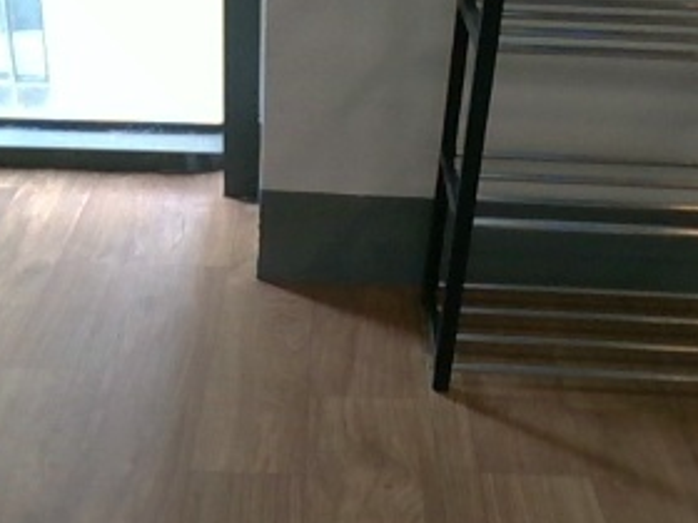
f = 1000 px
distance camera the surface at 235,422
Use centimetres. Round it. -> 94 cm.
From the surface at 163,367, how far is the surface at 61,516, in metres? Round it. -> 0.26 m.
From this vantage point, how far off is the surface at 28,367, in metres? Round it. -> 1.02 m.
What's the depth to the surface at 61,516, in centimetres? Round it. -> 80 cm.
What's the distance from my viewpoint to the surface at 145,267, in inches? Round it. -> 49 in.
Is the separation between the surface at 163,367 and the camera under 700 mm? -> No.
